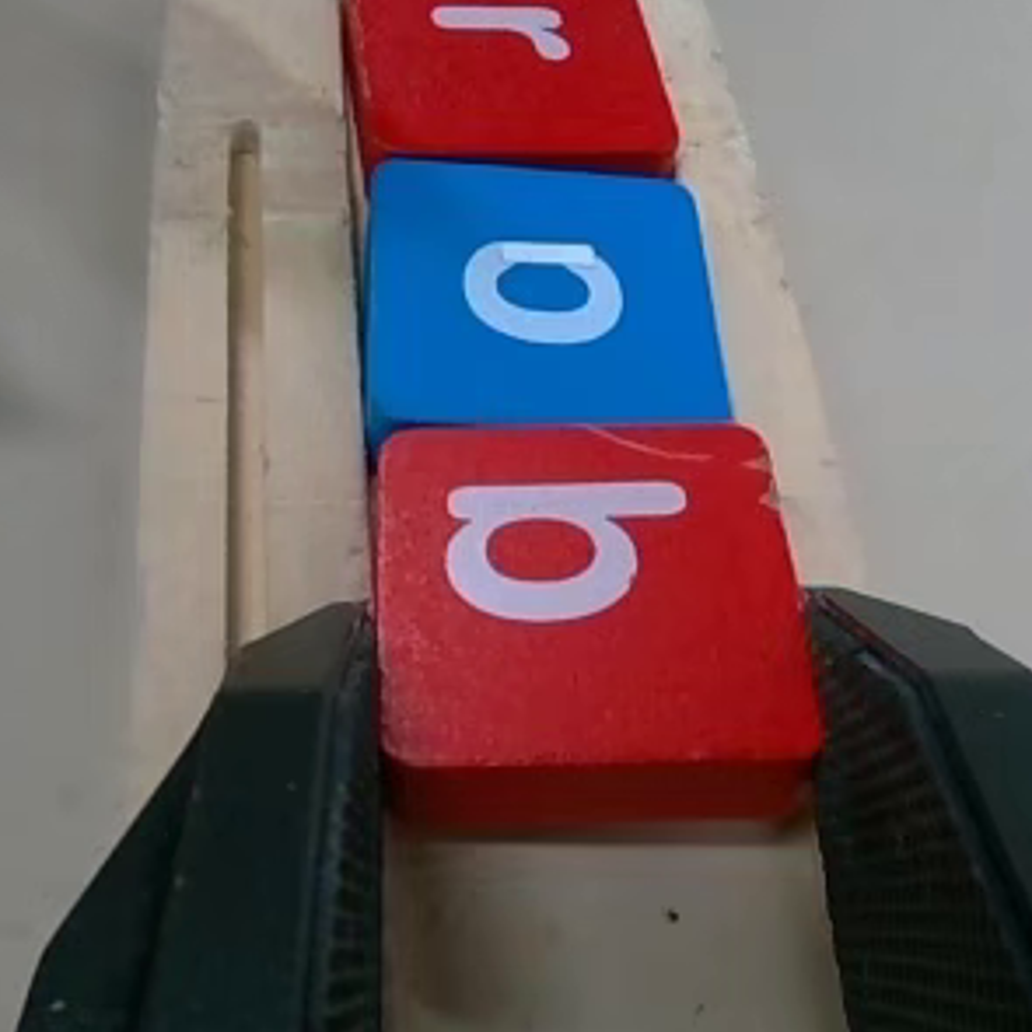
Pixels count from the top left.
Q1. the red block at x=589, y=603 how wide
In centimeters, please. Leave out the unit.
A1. 2.8

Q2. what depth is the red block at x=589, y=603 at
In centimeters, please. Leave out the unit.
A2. 9.4

